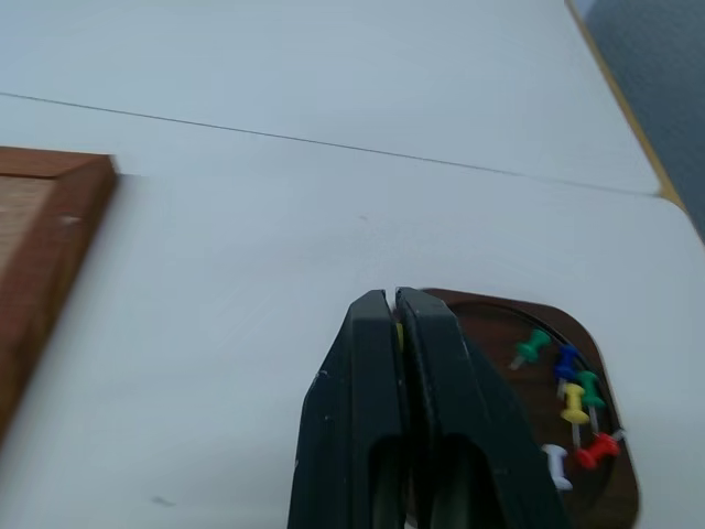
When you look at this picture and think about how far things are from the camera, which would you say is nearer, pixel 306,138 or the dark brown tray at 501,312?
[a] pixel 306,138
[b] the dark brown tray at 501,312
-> [b] the dark brown tray at 501,312
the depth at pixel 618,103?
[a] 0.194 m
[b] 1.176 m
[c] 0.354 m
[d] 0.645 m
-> [c] 0.354 m
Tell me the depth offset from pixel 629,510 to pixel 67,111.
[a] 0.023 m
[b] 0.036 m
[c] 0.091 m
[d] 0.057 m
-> [c] 0.091 m
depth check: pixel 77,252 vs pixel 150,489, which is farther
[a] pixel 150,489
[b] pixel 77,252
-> [b] pixel 77,252
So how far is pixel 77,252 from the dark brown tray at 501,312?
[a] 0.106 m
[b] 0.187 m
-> [b] 0.187 m
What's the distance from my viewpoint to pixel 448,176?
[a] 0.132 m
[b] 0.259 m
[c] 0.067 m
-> [b] 0.259 m
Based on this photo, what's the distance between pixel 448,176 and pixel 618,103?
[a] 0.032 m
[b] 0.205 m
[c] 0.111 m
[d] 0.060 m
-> [b] 0.205 m
